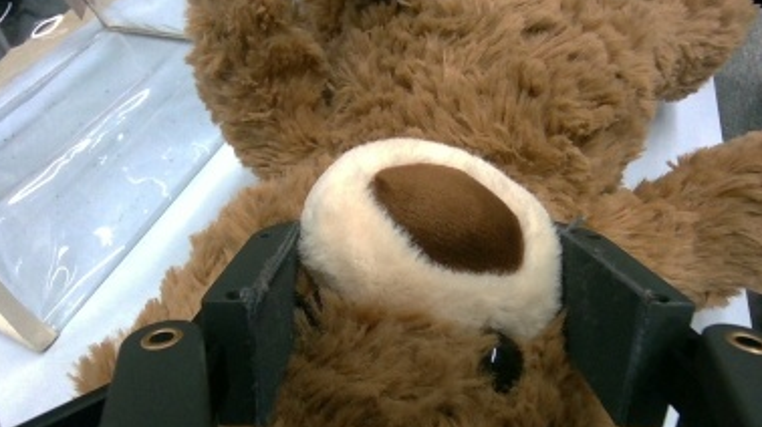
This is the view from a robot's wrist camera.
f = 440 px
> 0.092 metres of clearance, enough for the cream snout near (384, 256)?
yes
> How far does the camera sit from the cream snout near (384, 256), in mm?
That's 93 millimetres.
